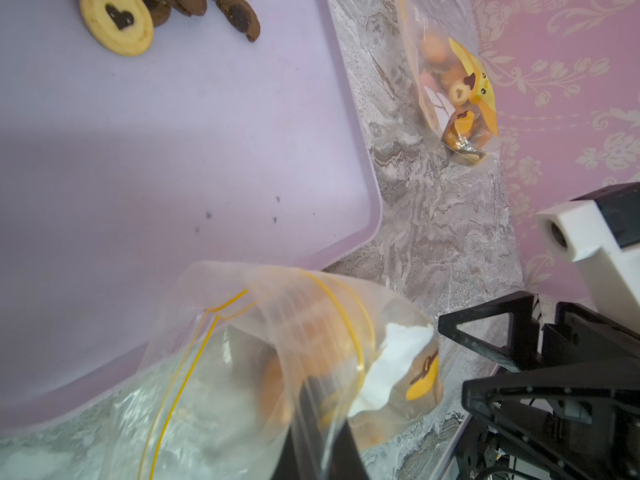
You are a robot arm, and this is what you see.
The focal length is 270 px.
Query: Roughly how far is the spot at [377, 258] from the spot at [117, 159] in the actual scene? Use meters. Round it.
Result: roughly 0.21 meters
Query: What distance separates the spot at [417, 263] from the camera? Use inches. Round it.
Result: roughly 12 inches
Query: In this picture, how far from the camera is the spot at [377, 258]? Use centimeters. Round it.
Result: roughly 26 centimeters
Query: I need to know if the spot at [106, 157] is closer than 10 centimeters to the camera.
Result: no
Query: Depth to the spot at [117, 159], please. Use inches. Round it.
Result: roughly 5 inches
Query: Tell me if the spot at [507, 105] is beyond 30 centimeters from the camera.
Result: yes
